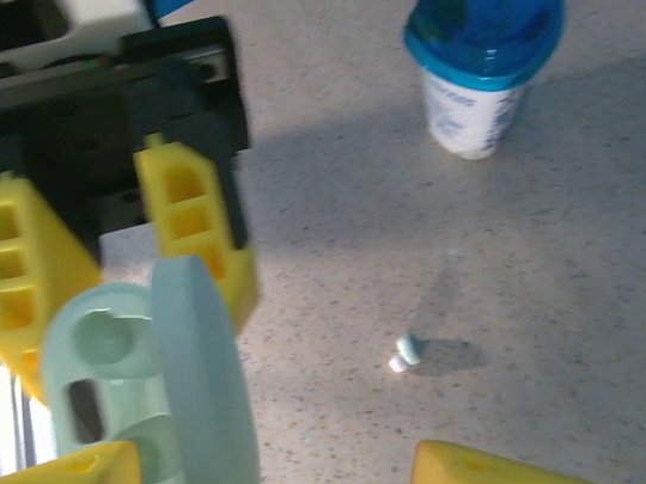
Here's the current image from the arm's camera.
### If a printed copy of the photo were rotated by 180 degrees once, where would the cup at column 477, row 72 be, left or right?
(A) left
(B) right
(A)

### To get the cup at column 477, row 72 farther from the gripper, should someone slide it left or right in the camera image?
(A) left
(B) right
(B)

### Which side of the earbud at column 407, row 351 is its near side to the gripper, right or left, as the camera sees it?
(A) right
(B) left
(B)

